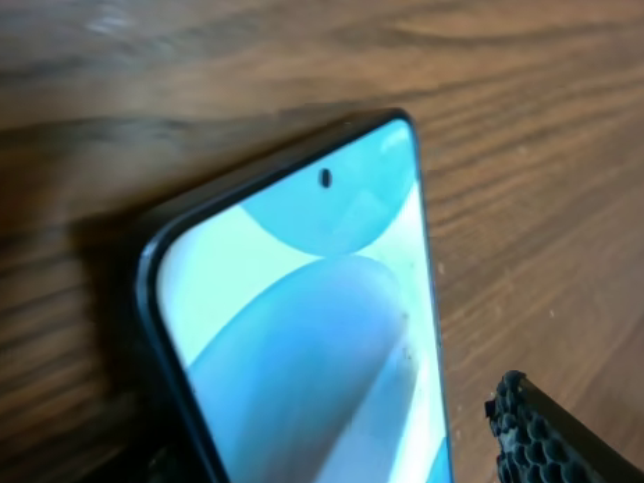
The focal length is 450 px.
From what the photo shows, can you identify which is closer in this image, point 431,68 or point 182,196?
point 182,196

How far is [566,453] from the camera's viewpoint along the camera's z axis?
0.231ft

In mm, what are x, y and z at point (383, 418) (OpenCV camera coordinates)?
(14, 41, 103)

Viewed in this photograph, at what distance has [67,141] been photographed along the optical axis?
0.072m

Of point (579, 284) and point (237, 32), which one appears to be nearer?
point (237, 32)

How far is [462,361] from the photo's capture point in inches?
5.87

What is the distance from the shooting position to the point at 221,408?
0.245 ft

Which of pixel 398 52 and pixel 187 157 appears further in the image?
pixel 398 52

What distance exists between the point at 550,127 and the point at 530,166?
0.016m

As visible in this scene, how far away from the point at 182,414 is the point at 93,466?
2.9cm

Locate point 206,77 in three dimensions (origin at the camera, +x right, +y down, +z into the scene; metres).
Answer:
(-0.020, -0.029, 0.082)

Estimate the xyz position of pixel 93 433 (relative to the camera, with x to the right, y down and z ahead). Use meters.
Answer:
(-0.041, 0.035, 0.084)

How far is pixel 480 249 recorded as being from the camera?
14.1 centimetres

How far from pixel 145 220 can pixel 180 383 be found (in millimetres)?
27

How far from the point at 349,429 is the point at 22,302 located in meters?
0.065

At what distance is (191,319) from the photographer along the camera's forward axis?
70 millimetres

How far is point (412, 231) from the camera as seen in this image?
0.101 m

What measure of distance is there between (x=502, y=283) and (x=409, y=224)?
2.79 inches

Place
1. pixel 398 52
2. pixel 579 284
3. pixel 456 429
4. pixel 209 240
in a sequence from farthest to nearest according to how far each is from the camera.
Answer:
1. pixel 579 284
2. pixel 456 429
3. pixel 398 52
4. pixel 209 240

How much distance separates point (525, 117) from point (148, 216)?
0.386 feet

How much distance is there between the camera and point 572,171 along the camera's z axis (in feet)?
0.541

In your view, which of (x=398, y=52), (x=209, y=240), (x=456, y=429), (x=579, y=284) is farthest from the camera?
(x=579, y=284)

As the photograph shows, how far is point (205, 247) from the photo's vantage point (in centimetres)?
7.0
